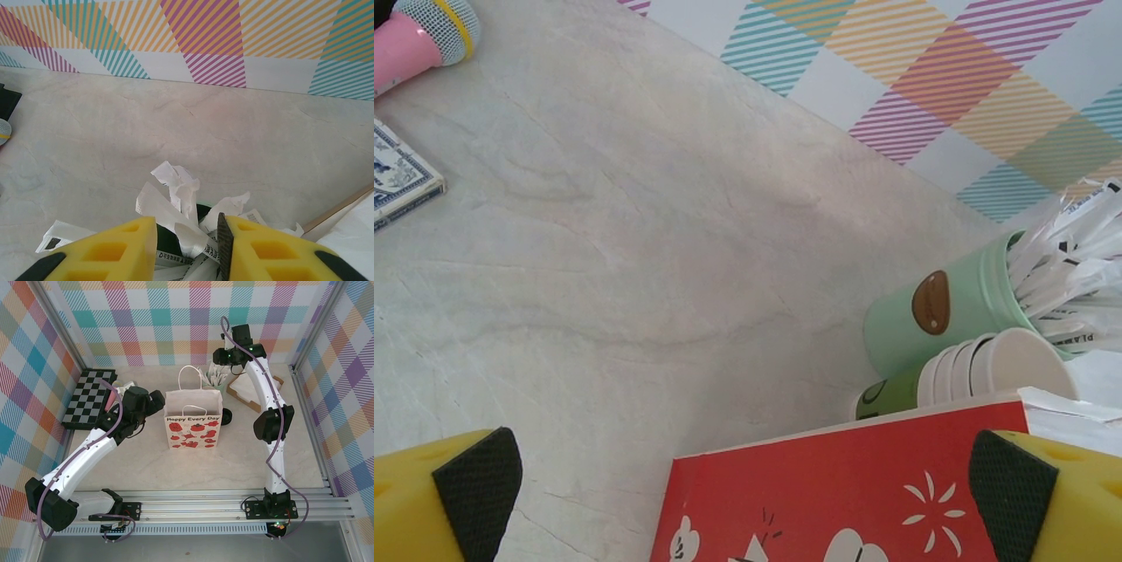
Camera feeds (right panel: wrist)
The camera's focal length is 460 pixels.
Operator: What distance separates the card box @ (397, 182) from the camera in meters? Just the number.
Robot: 0.302
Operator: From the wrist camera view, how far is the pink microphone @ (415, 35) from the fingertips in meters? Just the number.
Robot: 0.389
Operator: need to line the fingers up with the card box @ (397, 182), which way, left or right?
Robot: left
